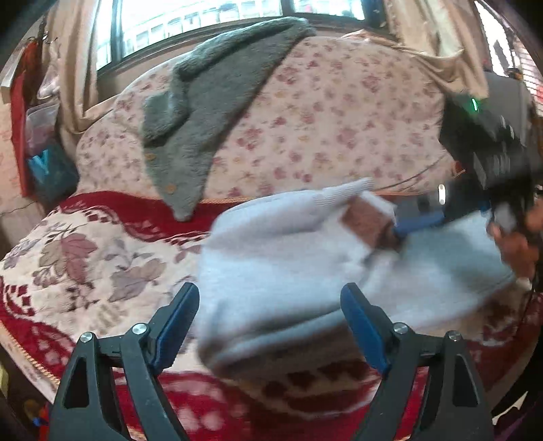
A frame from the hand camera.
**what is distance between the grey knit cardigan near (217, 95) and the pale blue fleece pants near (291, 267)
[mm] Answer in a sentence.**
It's about 492 mm.

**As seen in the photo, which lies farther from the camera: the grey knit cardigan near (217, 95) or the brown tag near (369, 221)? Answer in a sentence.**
That's the grey knit cardigan.

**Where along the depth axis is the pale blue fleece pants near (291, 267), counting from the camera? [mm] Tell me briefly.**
About 192 mm from the camera.

